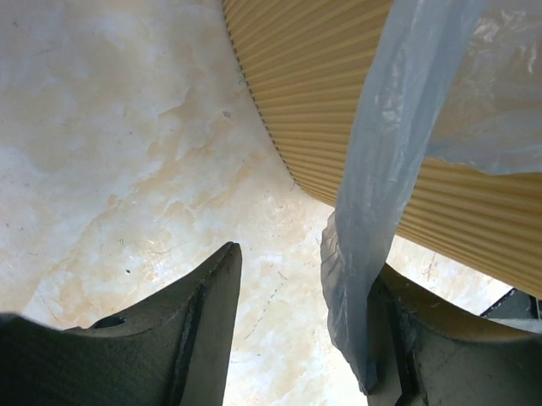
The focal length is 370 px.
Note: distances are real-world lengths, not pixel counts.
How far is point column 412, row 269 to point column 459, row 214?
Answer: 23.2cm
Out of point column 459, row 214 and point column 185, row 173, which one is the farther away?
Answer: point column 185, row 173
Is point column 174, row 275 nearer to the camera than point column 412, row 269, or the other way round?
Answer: point column 174, row 275
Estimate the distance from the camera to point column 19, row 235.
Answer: 20.7cm
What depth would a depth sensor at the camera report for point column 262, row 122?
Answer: 25.3cm
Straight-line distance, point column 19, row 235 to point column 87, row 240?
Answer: 3.3cm
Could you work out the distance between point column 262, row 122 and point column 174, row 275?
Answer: 11.7cm
